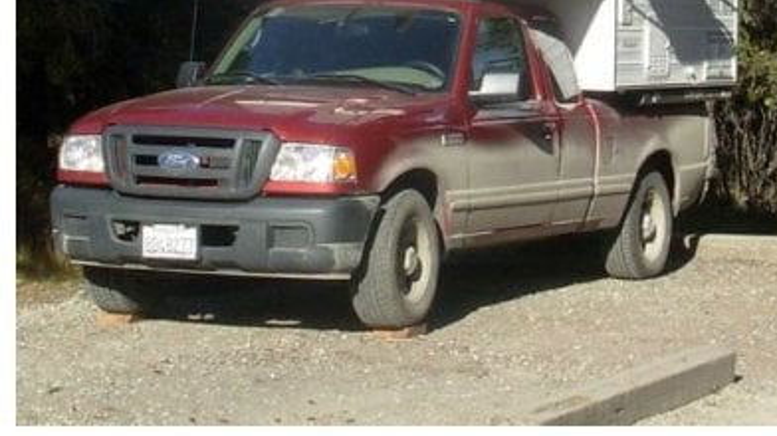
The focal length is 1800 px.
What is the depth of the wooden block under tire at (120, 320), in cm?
1026.6
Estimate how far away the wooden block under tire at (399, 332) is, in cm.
971.9
